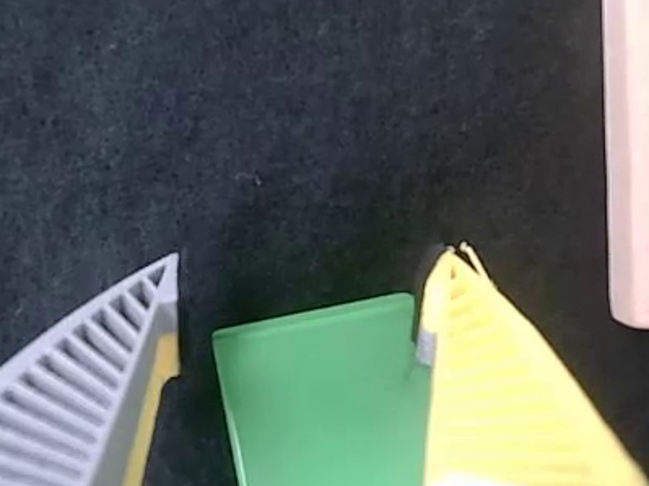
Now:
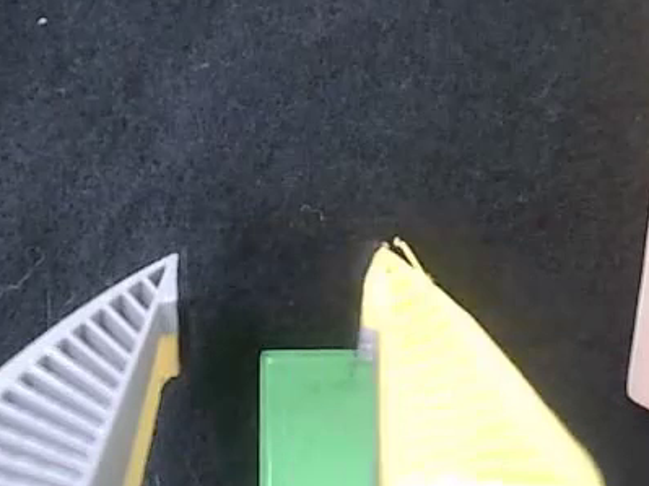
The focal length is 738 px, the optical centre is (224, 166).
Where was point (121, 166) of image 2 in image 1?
[45, 165]
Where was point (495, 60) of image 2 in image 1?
out of view
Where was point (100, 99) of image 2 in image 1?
[13, 101]
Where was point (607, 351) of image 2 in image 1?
[583, 272]
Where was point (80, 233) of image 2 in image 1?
[16, 239]
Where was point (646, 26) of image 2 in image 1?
out of view
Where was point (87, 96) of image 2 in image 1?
out of view
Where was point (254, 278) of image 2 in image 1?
[201, 256]
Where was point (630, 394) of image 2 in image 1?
[613, 314]
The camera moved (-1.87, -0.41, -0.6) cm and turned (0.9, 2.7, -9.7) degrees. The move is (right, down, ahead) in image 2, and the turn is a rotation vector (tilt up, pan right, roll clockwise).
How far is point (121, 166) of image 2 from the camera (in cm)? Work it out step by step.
In image 1: (45, 165)
Lens distortion: small
With the camera's turn undone = (45, 165) rotated by (-0.9, -2.7, 9.7) degrees = (10, 143)
Disparity in x = 10 - 121 = -111 px
Pixels from centre = 10 - 224 = -214 px
Depth = (focal length * move right - pixels from centre * move ahead) / disparity = (738 * (-1.87) - (-214) * (-0.6)) / (-111) = (-1380.06 - 128.4) / (-111) = -1508.46 / (-111) = 13.6 cm
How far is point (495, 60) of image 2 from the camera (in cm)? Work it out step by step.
In image 1: out of view, so can't triangulate
Depth ~ 13.6 cm
